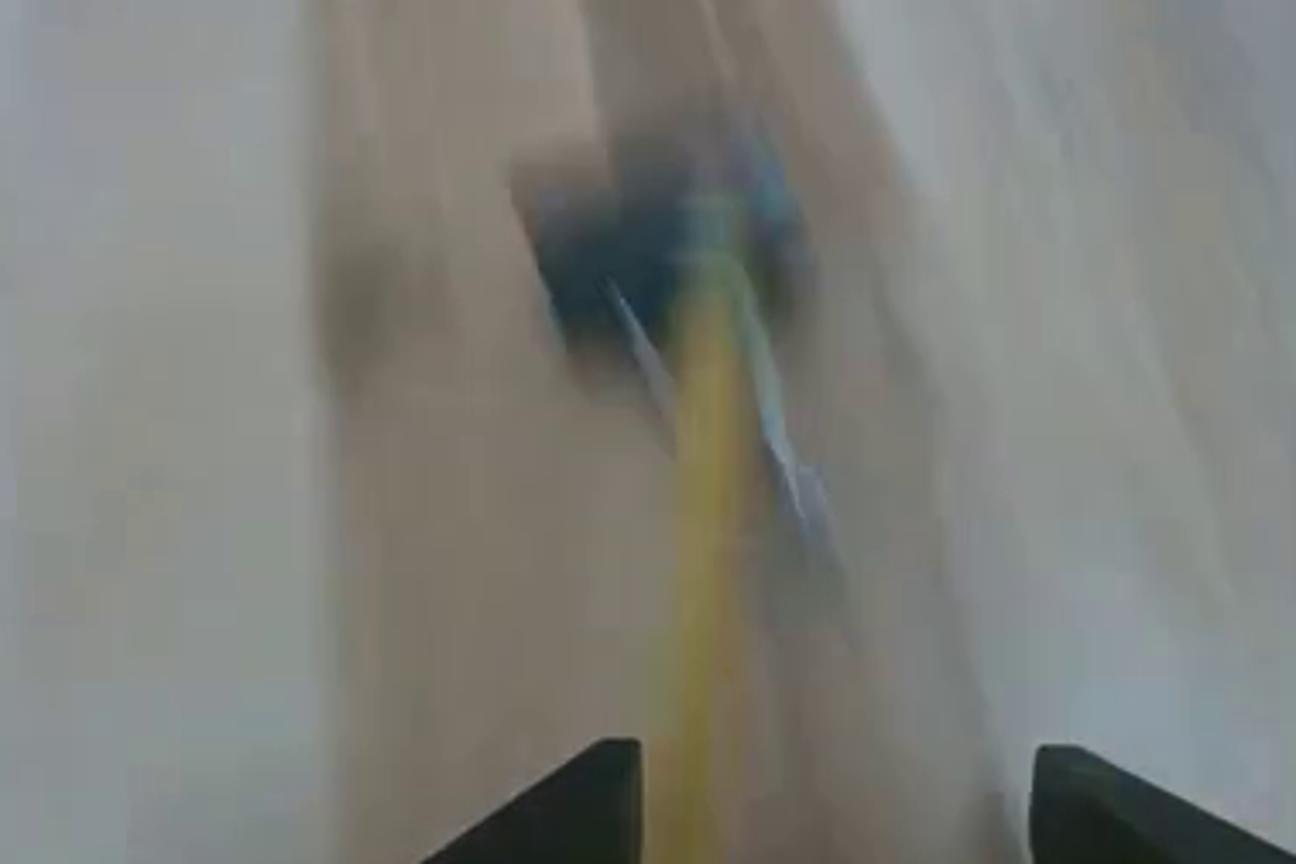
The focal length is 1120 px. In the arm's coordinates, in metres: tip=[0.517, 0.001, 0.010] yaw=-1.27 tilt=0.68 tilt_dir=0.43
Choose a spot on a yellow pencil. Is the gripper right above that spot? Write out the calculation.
Yellow pencil: pixel (704, 588)
Spot straight below the gripper: (843, 807)
Error right in the picture ≈ -0.017 m
Error up in the picture ≈ 0.027 m
Picture right, in the arm's axes = (cos(yaw), sin(yaw)) = (cos(-1.27), sin(-1.27)) = (0.296, -0.955)
Picture up, in the arm's axes = (-sin(yaw), cos(yaw)) = (0.955, 0.296)
Move = error right · picture right + error up · picture up = -0.017 · (0.296, -0.955) + 0.027 · (0.955, 0.296) = (0.021, 0.024) m
Goal = tip + move = (0.517, 0.001) + (0.021, 0.024) = (0.538, 0.025) m
Length of the move = √(0.021² + 0.024²) = 0.032 m
Lined up (within 0.02 m)? 0.032 ≥ 0.02, so no
